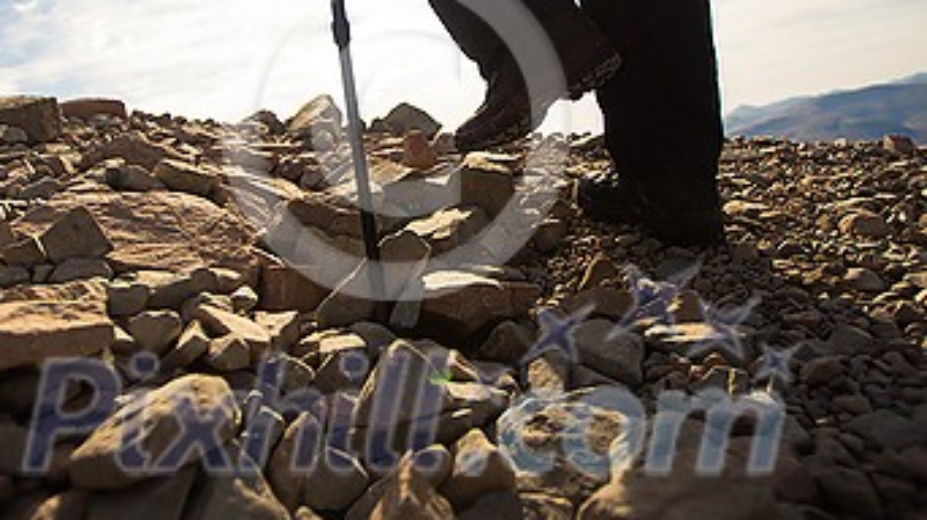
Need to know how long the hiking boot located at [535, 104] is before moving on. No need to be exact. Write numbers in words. Twenty-five centimetres
